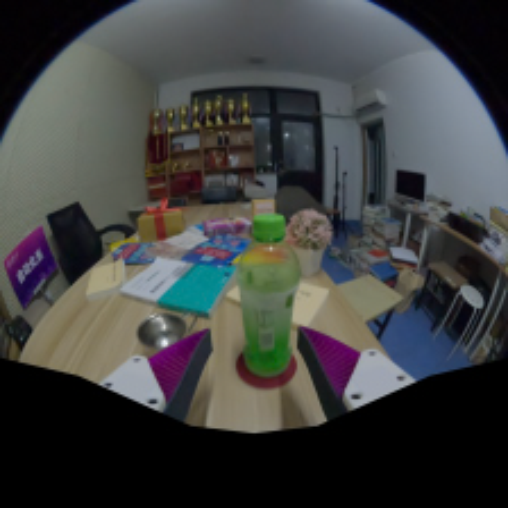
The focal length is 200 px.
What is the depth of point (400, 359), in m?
0.860
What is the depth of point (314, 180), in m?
3.375
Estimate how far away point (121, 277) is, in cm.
46.0
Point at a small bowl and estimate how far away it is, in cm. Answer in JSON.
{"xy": [157, 332], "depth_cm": 26.2}
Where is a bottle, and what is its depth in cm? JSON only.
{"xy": [268, 273], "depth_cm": 17.6}
